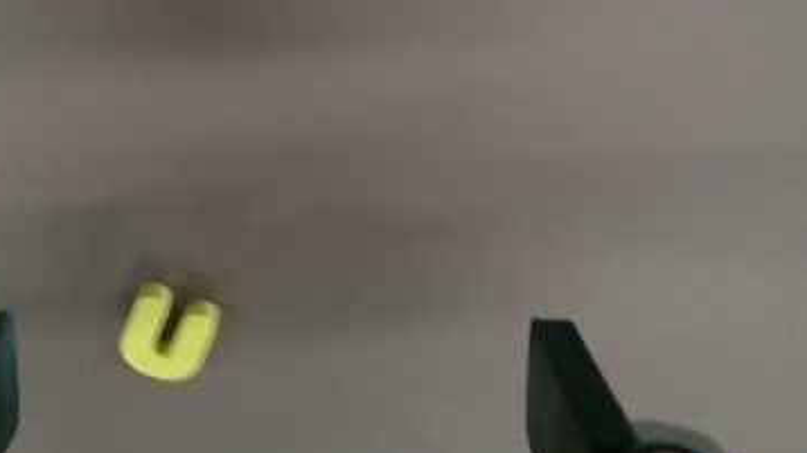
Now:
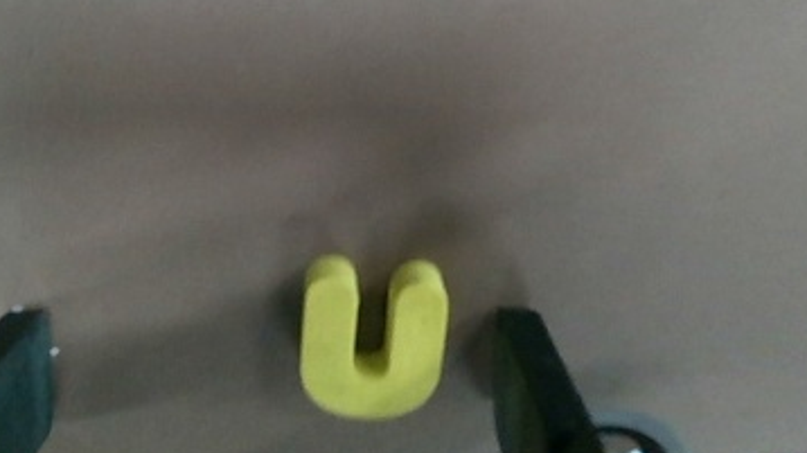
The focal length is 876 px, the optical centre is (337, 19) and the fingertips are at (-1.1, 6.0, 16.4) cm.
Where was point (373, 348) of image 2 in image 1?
[165, 339]
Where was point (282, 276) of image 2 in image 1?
[128, 287]
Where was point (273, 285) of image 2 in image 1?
[122, 291]
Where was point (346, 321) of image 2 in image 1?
[155, 321]
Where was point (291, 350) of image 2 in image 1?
[121, 327]
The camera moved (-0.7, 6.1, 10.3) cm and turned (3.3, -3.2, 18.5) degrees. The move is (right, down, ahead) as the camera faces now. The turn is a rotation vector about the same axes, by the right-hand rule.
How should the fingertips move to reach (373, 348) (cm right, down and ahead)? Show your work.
In image 1: (165, 339)
Lens distortion: small
Without the rotation = (165, 339) rotated by (-3.3, 3.2, -18.5) degrees = (331, 426)
Shift in y = 426 - 348 = 78 px
Pixels from centre = 426 - 19 = 407 px
Depth = (focal length * move down - pixels from centre * move ahead) / shift = (876 * 6.1 - 407 * 10.3) / 78 = (5343.6 - 4192.1) / 78 = 1151.5 / 78 = 14.8 cm
Right of the camera = (x - centre x) * depth / focal length = (373 - 337) * 14.8 / 876 = 0.6 cm
Down from the camera = (y - centre y) * depth / focal length = (348 - 19) * 14.8 / 876 = 5.6 cm
Offset = (right, down, depth) - fingertips = (0.6, 5.6, 14.8) - (-1.1, 6.0, 16.4) = (1.7, -0.4, -1.6) cm
Between the fingers? yes
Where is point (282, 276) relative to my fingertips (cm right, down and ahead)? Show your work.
In image 1: (128, 287)
Lens distortion: small
Without the rotation = (128, 287) rotated by (-3.3, 3.2, -18.5) degrees = (279, 386)
Shift in y = 386 - 276 = 110 px
Pixels from centre = 386 - 19 = 367 px
Depth = (focal length * move down - pixels from centre * move ahead) / shift = (876 * 6.1 - 367 * 10.3) / 110 = (5343.6 - 3780.1) / 110 = 1563.5 / 110 = 14.2 cm
Right of the camera = (x - centre x) * depth / focal length = (282 - 337) * 14.2 / 876 = -0.9 cm
Down from the camera = (y - centre y) * depth / focal length = (276 - 19) * 14.2 / 876 = 4.2 cm
Offset = (right, down, depth) - fingertips = (-0.9, 4.2, 14.2) - (-1.1, 6.0, 16.4) = (0.2, -1.8, -2.2) cm
Between the fingers? no
